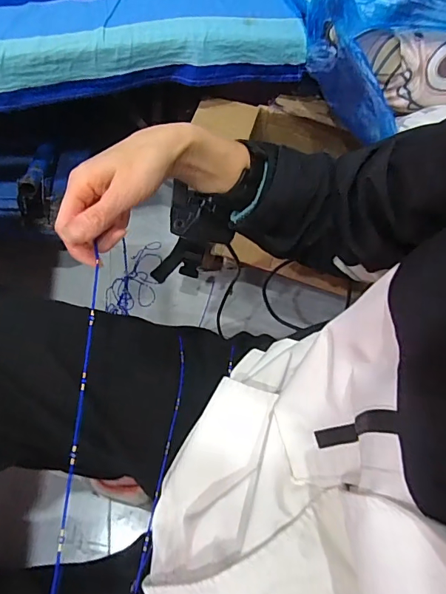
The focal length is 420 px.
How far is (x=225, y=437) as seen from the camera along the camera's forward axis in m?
0.409

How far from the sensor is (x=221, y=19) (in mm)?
566

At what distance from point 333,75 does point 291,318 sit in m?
0.485

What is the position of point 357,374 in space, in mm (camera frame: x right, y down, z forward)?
(77, 41, 291)

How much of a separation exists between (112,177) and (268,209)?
0.151 meters

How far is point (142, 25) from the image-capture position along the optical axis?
546mm

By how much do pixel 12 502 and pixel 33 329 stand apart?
42.0 centimetres

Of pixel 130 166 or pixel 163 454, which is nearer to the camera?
pixel 130 166

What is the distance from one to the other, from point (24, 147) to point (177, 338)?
58.6 centimetres

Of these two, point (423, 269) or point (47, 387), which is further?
point (47, 387)

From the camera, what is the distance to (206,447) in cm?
41.9

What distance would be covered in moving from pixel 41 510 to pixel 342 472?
1.776 ft

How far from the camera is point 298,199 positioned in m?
0.373

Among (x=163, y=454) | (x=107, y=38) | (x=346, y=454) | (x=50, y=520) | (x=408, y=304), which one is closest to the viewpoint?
(x=408, y=304)

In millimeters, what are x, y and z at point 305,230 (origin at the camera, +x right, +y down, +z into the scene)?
(69, -67, 395)

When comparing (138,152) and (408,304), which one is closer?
(408,304)

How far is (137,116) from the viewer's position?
2.234 ft

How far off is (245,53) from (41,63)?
30.5 cm

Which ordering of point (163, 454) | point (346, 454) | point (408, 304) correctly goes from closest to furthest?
point (408, 304) → point (346, 454) → point (163, 454)

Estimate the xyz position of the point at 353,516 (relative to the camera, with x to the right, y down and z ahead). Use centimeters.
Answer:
(6.1, 10.5, 25.8)

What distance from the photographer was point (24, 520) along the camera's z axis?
26.01 inches

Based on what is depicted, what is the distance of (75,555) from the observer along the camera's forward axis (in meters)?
0.640

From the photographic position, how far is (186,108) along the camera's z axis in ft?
2.309
